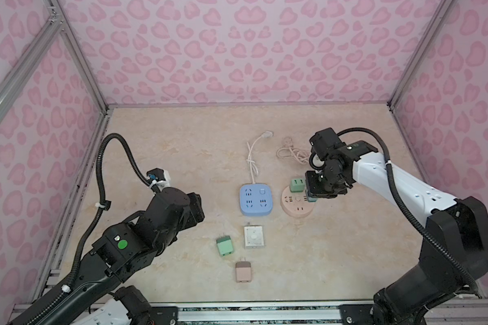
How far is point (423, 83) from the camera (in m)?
1.090
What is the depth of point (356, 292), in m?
0.799
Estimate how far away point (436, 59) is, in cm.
101.7
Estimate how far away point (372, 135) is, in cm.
73.0
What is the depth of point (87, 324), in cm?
57.1
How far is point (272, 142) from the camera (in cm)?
110.7
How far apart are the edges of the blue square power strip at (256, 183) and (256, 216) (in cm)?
10.2
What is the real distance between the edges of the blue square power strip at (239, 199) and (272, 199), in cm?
10.1
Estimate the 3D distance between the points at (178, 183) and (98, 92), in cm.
51.4
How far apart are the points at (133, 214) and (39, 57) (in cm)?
55.5
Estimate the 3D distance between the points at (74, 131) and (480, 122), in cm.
127.6
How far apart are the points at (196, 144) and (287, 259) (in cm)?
50.5
